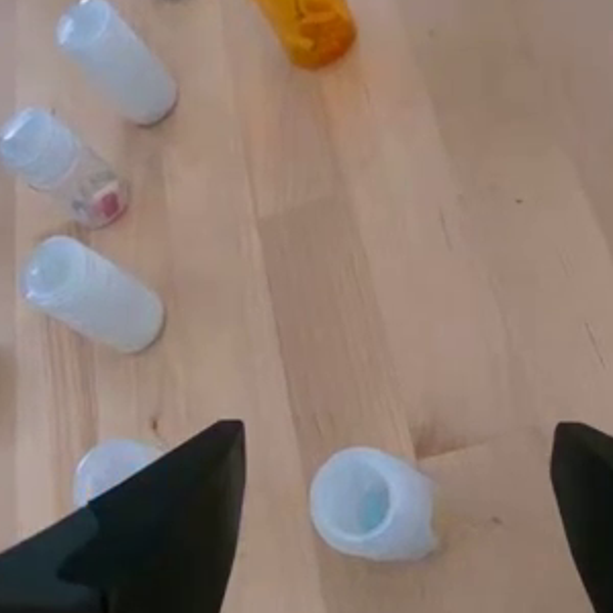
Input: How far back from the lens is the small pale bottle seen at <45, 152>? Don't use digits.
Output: thirty centimetres
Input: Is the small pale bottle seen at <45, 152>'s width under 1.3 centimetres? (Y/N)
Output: N
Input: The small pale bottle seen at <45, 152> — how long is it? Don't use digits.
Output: seven centimetres
